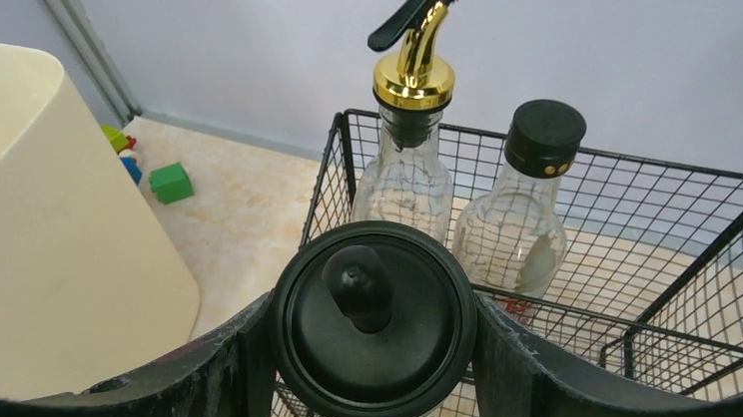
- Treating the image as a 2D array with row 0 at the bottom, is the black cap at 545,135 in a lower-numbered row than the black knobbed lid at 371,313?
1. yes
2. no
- 2
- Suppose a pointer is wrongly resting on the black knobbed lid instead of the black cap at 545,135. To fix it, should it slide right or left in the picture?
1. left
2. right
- 2
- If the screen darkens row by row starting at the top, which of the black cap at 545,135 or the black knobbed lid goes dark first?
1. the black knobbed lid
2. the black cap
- 2
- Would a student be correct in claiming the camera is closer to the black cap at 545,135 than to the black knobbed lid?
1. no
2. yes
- 1
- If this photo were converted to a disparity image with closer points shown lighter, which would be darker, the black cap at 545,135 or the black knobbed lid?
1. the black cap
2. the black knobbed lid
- 1
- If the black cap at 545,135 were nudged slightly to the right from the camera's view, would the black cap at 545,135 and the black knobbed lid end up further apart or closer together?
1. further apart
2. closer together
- 1
